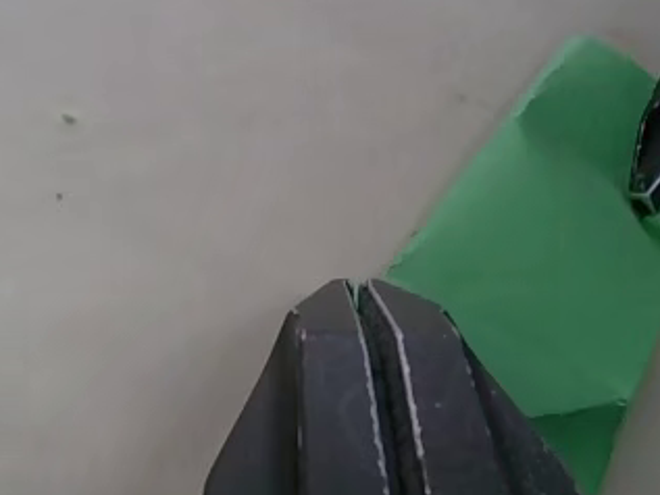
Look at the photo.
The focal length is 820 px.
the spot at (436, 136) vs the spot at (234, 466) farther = The spot at (436, 136).
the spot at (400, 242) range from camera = 121 millimeters.
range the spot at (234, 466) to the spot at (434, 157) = 79 millimeters.
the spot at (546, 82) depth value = 146 millimeters.
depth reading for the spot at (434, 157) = 134 millimeters.
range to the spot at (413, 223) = 123 millimeters.
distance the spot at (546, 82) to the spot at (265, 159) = 54 millimeters.
